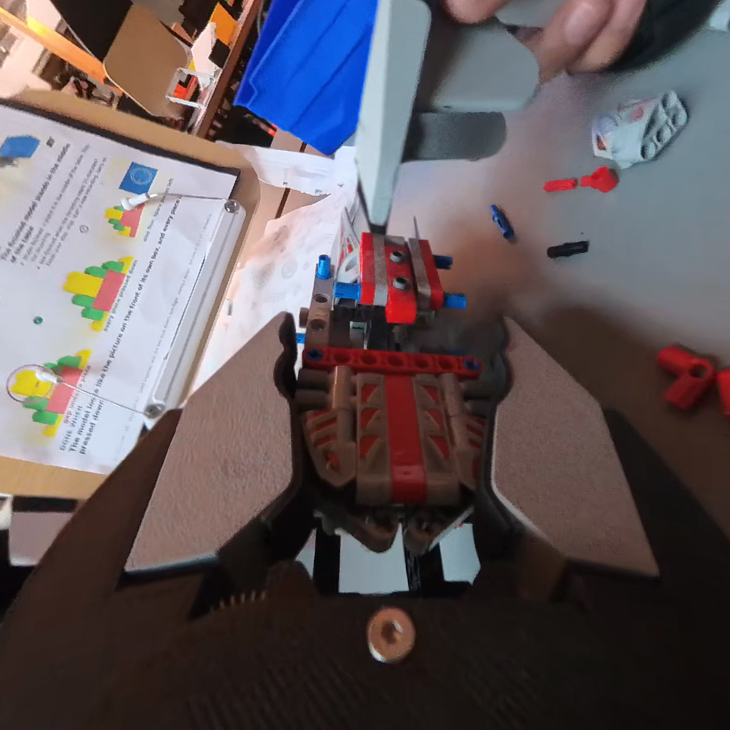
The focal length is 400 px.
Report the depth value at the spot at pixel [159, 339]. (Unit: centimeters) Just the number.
34.5
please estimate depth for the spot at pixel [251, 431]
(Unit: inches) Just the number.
3.4
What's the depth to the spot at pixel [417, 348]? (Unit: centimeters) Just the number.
13.1
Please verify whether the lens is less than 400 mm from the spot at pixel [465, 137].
yes
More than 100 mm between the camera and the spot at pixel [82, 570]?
no
